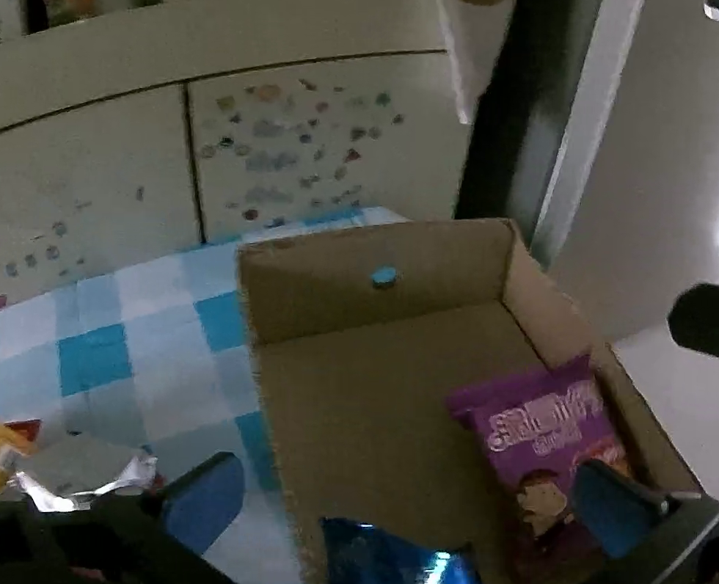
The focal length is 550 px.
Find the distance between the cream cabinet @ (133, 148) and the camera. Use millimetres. 366 mm
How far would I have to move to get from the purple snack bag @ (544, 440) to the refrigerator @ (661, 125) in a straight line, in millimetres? 377 mm
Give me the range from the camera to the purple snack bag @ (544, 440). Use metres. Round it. 0.27 m
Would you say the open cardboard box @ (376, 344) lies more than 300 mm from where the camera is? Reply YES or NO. YES
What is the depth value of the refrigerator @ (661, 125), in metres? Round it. 0.47 m
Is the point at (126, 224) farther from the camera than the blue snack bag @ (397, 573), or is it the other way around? The point at (126, 224)
